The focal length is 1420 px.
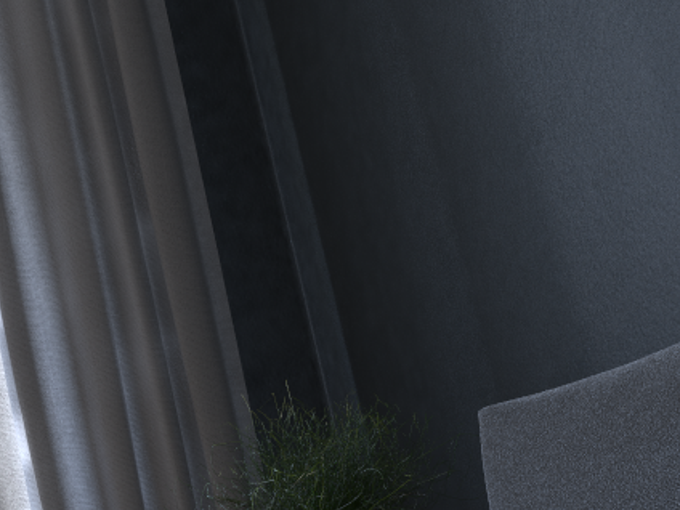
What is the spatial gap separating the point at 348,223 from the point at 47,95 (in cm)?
71

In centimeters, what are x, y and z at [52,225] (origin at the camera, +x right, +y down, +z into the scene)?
(-62, -6, 304)

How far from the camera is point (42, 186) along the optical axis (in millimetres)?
3067

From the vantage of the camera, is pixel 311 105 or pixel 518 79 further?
pixel 311 105

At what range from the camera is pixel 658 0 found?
1.89m

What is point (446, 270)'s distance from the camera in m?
2.61

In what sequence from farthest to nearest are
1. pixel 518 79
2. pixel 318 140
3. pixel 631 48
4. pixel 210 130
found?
pixel 210 130 → pixel 318 140 → pixel 518 79 → pixel 631 48

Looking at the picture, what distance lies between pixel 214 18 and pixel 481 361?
138cm

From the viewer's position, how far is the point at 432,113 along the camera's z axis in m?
2.58

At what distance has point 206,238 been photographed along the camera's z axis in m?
3.16

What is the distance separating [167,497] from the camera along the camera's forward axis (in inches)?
115

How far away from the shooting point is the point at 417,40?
2.60m

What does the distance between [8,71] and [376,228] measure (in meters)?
0.91

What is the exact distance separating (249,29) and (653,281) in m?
1.74

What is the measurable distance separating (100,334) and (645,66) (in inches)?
56.5

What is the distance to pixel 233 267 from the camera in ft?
10.9

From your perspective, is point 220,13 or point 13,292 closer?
point 13,292

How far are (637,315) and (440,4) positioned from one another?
0.74 meters

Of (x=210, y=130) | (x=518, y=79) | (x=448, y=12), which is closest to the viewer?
(x=518, y=79)

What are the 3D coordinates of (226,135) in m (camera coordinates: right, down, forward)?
(-0.27, -0.29, 3.43)

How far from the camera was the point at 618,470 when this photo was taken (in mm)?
1399

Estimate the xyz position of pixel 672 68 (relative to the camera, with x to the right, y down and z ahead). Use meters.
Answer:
(0.44, -0.24, 1.88)

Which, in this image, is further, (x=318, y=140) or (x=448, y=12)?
(x=318, y=140)
